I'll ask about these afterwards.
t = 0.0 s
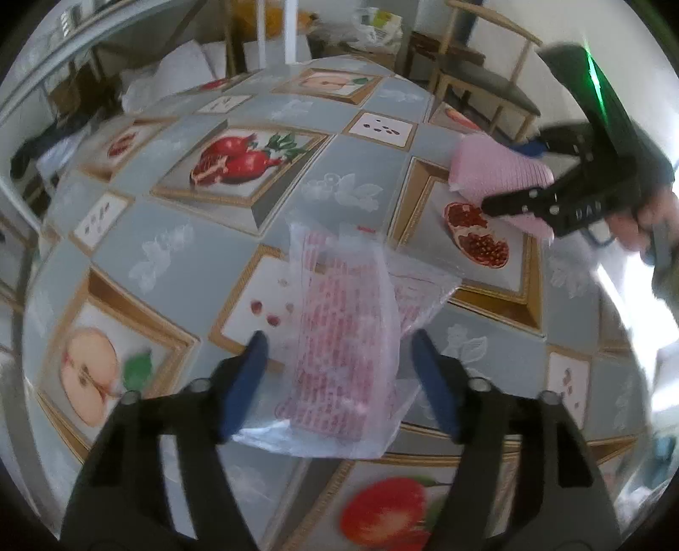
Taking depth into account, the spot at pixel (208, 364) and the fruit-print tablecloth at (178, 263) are 2.8 in apart.
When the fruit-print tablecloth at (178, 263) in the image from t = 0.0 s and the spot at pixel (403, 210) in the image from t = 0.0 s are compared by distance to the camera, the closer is the fruit-print tablecloth at (178, 263) in the image from t = 0.0 s.
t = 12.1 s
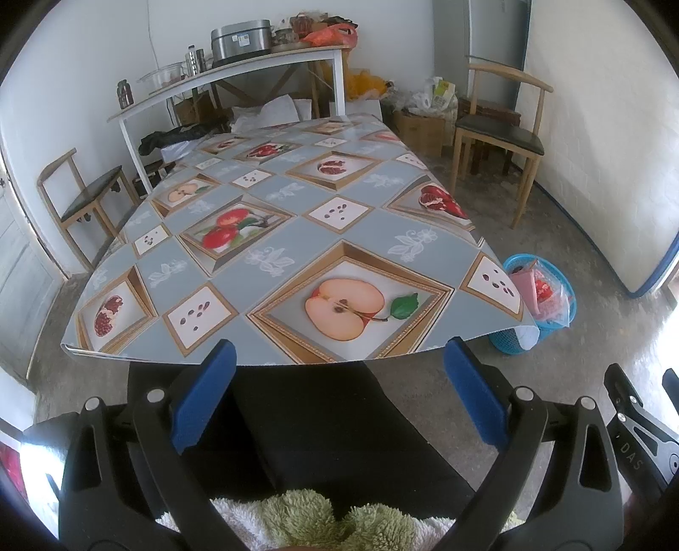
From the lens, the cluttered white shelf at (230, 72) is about 30.0 in away.
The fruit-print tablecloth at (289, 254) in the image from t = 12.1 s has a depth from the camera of 10.9 in.
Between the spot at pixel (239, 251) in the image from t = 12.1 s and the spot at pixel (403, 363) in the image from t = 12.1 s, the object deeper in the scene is the spot at pixel (403, 363) in the image from t = 12.1 s.
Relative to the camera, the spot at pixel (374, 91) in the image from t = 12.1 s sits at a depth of 63.8 in.
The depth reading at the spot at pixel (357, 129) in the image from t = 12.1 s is 23.3 in.
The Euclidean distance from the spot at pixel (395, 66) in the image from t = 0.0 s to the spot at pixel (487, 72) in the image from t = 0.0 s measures 24.7 in.
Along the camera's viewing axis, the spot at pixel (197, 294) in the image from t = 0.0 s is 5.4 in out.
